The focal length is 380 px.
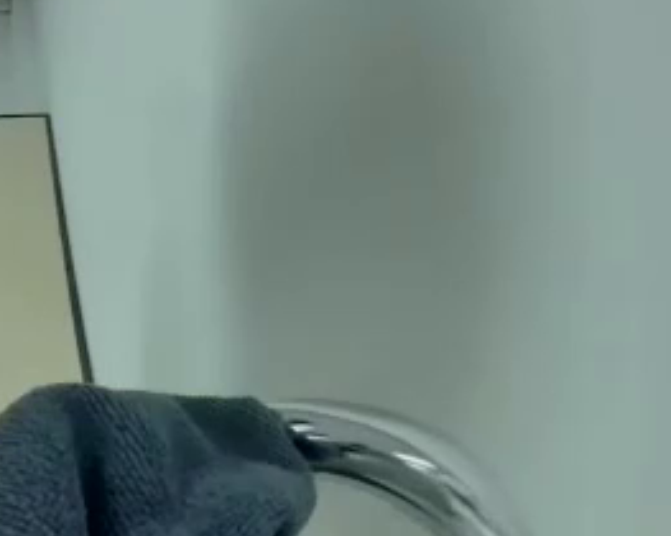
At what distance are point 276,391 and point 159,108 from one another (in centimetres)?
34.3

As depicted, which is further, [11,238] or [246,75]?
[11,238]

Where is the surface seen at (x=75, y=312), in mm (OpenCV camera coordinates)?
(-590, 91, 748)

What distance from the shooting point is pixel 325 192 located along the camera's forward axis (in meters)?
0.26

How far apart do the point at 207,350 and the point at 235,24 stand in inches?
11.86

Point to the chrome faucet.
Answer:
(427,483)

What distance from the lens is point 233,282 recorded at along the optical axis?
333mm

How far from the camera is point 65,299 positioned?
74.1cm

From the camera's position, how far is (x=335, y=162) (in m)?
0.25

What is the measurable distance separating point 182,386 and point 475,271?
34.3cm

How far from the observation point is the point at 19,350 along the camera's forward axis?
625 mm

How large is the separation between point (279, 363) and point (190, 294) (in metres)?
0.15

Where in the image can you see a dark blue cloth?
[108, 532]

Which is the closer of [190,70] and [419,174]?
[419,174]

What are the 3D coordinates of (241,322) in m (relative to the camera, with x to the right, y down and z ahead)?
(-0.078, 0.046, 0.326)

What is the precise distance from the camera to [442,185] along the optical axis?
0.21 meters

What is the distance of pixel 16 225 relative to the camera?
720mm

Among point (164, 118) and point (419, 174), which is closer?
point (419, 174)

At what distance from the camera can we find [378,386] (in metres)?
0.23
